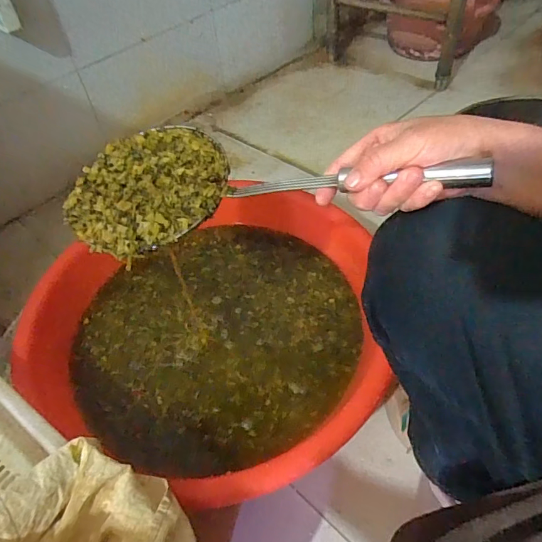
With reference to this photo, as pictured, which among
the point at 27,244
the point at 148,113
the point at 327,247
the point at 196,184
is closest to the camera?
the point at 196,184

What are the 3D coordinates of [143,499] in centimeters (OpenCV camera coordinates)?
(-12.8, 22.9, 43.7)

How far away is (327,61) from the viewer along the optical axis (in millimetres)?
1508

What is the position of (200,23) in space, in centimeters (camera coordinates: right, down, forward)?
(-19.7, -69.1, 121.4)

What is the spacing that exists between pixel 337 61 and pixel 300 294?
1103 millimetres

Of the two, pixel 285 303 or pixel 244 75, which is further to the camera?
pixel 244 75

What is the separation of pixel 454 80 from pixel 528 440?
4.321 ft

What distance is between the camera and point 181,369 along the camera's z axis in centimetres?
66.8

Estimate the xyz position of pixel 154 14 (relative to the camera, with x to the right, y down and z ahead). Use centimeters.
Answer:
(-29.8, -65.2, 110.7)

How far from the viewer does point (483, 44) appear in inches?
60.53

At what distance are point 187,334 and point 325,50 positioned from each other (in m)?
1.213

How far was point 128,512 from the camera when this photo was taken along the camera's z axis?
0.427m

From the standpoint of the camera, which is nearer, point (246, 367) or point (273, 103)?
point (246, 367)

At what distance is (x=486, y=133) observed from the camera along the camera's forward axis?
31.9cm

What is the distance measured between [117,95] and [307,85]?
0.584 meters

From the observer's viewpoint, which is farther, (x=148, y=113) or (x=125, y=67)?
(x=148, y=113)

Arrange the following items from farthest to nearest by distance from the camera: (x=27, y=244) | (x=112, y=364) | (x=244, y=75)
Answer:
(x=244, y=75)
(x=27, y=244)
(x=112, y=364)

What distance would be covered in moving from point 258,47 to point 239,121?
1.016 ft

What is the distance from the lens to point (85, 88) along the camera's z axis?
1.069 metres

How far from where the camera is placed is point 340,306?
0.715 m

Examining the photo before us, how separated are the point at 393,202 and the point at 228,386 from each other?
406 millimetres

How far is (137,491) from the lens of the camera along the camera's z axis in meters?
0.444

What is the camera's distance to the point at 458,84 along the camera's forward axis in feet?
4.443
